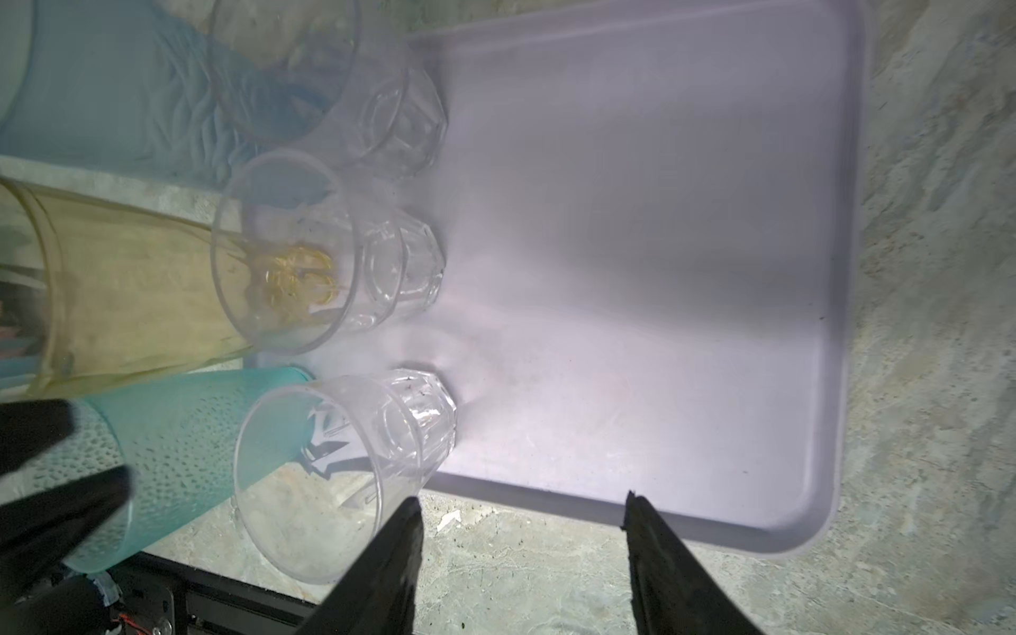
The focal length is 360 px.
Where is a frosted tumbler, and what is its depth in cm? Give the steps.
Position in the image: (164, 426)
Endpoints: (133, 385), (205, 511)
Size in the image = √((205 − 133)² + (511 − 385)²) = 145 px
Real size ≈ 6.5 cm
Distance from the camera = focal length × real size ÷ size in the image = 360 × 6.5 ÷ 145 = 16.1 cm
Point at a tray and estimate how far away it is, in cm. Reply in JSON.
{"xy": [636, 194], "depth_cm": 19.9}
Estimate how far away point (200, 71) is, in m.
0.162
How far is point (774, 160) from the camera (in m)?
0.180
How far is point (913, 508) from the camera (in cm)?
17.4
